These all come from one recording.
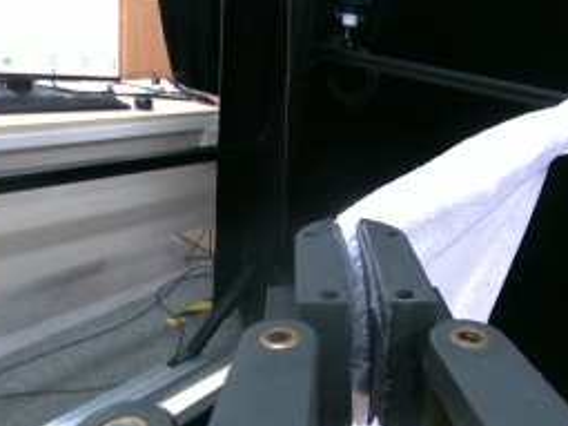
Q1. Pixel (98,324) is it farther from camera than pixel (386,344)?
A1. Yes

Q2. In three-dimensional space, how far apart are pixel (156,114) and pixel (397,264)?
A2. It's about 1.69 meters.

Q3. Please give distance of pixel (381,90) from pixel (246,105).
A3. My estimate is 0.39 meters.

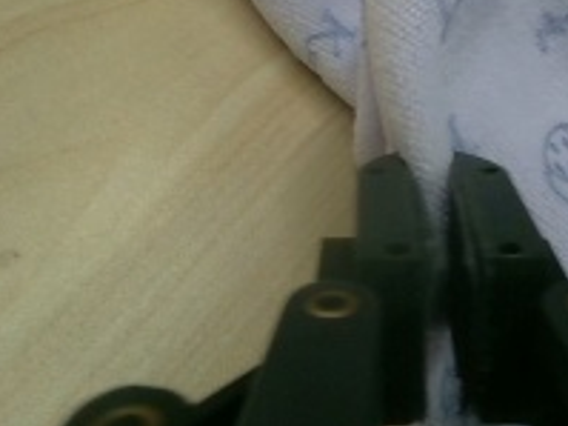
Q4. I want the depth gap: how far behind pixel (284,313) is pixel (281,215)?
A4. The gap is 0.06 meters.

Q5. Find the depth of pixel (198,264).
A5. Looks like 0.12 meters.

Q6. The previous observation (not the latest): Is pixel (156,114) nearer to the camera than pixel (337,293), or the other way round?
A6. Pixel (337,293), it seems.

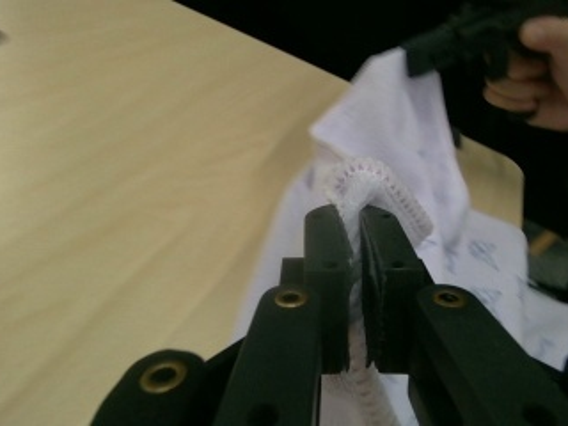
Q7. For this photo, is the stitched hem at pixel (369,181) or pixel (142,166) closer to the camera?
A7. Should be the stitched hem at pixel (369,181).

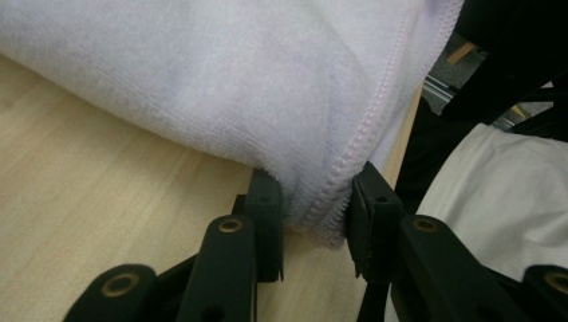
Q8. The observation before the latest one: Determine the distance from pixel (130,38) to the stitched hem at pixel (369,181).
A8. Somewhere around 0.40 meters.

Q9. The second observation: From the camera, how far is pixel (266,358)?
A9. Pixel (266,358) sits about 0.06 meters away.

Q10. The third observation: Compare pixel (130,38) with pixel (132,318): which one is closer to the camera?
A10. Pixel (132,318) is closer to the camera.

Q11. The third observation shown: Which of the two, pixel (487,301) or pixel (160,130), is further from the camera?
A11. That's pixel (160,130).

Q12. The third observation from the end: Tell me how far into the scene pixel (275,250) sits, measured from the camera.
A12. About 0.12 meters.

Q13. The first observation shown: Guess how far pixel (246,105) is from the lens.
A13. Roughly 1.42 meters.

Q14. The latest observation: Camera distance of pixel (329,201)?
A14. About 0.09 meters from the camera.

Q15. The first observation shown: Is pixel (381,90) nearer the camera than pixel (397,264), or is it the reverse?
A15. I'd say pixel (397,264).

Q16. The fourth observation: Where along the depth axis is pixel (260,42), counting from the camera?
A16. The camera is 0.10 meters from pixel (260,42).

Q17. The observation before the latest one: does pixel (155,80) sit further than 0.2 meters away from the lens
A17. Yes

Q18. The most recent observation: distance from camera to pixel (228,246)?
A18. I'd estimate 0.06 meters.

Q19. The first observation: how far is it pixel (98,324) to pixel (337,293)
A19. They're about 1.82 meters apart.

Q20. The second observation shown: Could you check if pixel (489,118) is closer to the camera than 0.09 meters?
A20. No

